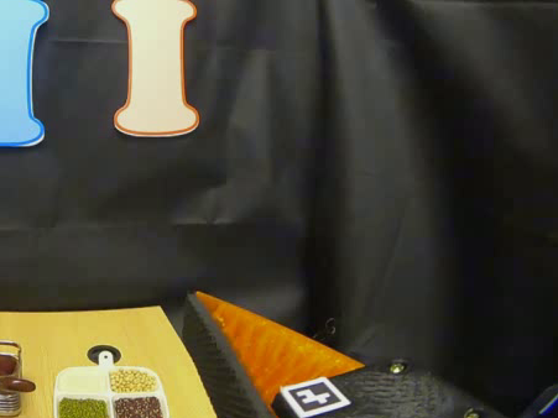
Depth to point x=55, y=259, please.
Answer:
about 58.5 centimetres
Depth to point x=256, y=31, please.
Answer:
about 70.9 centimetres
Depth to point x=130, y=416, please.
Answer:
about 42.3 centimetres
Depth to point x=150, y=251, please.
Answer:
about 69.1 centimetres
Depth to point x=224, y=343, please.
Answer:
about 12.1 centimetres
